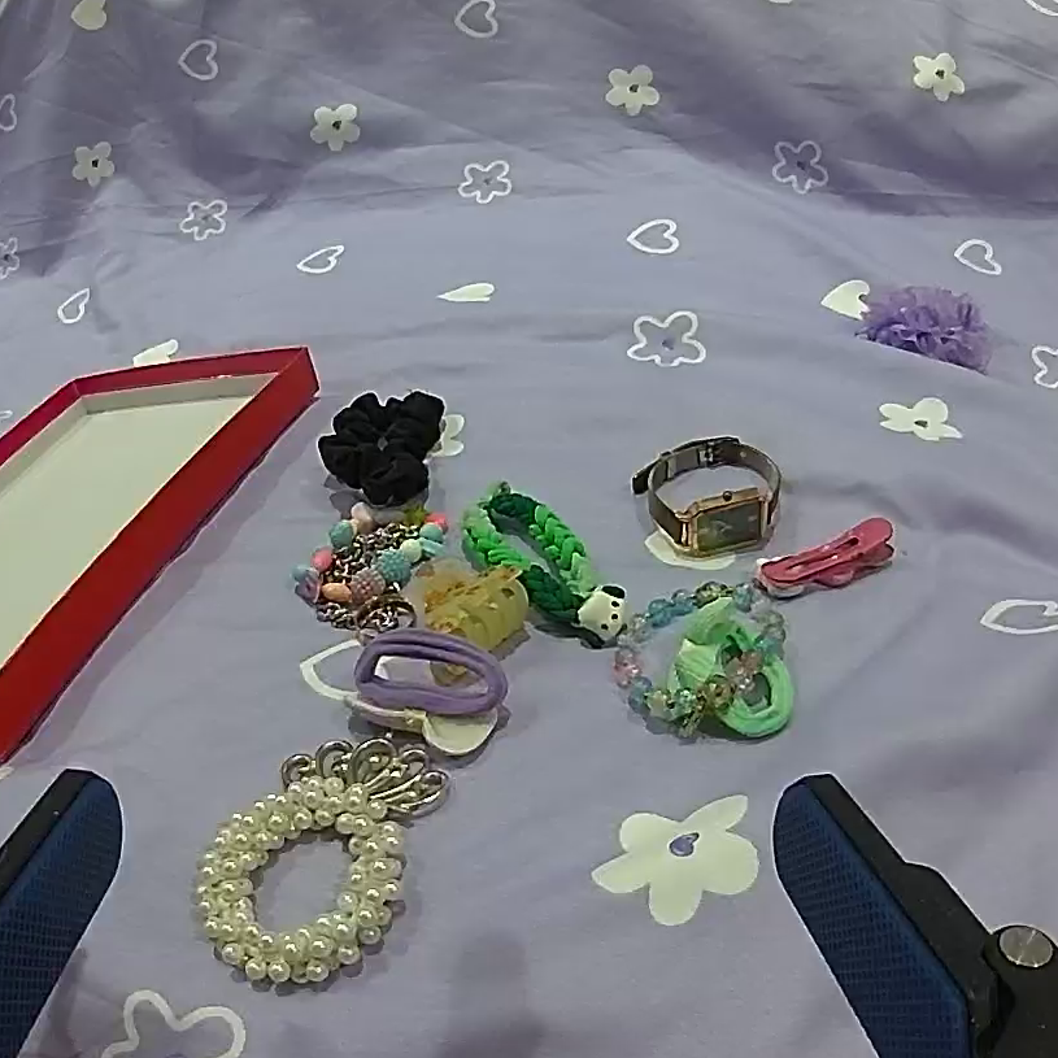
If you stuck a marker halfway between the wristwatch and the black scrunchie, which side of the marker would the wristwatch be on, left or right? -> right
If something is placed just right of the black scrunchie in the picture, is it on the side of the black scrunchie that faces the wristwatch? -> yes
